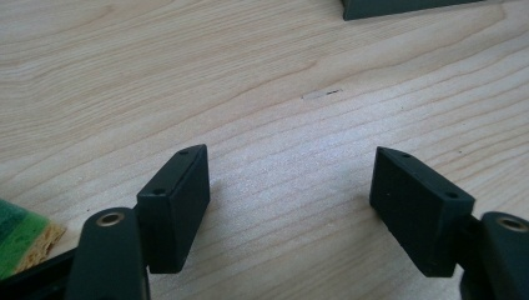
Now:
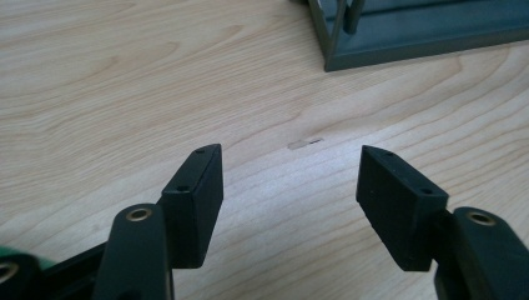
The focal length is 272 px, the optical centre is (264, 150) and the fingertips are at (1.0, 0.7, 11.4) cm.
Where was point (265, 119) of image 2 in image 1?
[276, 68]
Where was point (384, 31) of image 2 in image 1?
out of view
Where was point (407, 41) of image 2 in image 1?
out of view
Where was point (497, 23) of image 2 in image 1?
out of view
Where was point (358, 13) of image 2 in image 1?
out of view
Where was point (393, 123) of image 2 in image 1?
[424, 73]
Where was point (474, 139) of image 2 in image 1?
[523, 91]
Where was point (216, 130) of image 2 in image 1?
[220, 79]
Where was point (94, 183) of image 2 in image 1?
[82, 132]
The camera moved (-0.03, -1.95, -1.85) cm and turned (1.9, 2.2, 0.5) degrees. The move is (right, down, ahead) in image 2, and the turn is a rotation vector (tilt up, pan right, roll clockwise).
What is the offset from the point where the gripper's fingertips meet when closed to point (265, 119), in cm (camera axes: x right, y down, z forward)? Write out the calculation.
Same point in image 1: (276, 68)
Lens distortion: small
Without the rotation = (276, 68) rotated by (-1.9, -2.2, -0.5) degrees = (265, 78)
Disparity in y = 78 - 119 = -41 px
Pixels from centre = 78 - 150 = -72 px
Depth = (focal length * move down - pixels from centre * move ahead) / disparity = (272 * (-1.95) - (-72) * (-1.85)) / (-41) = (-530.4 - 133.2) / (-41) = -663.6 / (-41) = 16.2 cm
Right of the camera = (x - centre x) * depth / focal length = (265 - 264) * 16.2 / 272 = 0.1 cm
Down from the camera = (y - centre y) * depth / focal length = (119 - 150) * 16.2 / 272 = -1.8 cm
From the fingertips = (right, down, depth) - fingertips = (0.1, -1.8, 16.2) - (1.0, 0.7, 11.4) = (-0.9, -2.5, 4.8) cm
If I closed now, would that point be between the fingertips? no
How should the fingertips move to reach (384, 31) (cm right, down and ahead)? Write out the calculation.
Same point in image 1: out of view, so can't triangulate
Estimated depth ~ 18.4 cm
Right of the camera = (x - centre x) * depth / focal length = (384 - 264) * 18.4 / 272 = 8.1 cm
Down from the camera = (y - centre y) * depth / focal length = (31 - 150) * 18.4 / 272 = -8.0 cm
From the fingertips = (right, down, depth) - fingertips = (8.1, -8.0, 18.4) - (1.0, 0.7, 11.4) = (7.1, -8.7, 7.0) cm
If I closed now, would that point be between the fingertips? no
